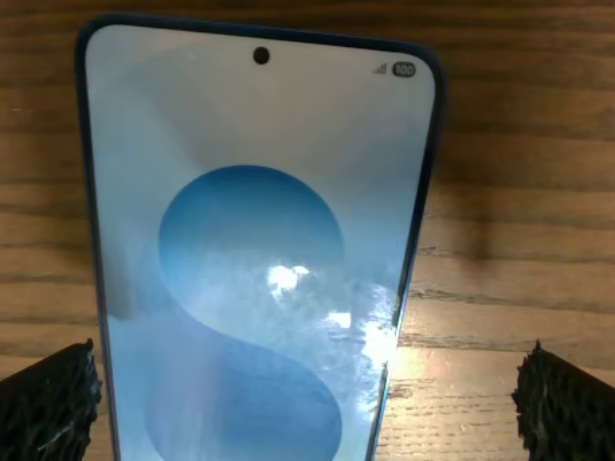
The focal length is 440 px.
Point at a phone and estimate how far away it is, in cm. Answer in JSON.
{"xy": [261, 127], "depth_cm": 9.1}
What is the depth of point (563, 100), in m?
0.097
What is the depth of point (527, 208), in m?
0.107
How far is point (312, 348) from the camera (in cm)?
11.1
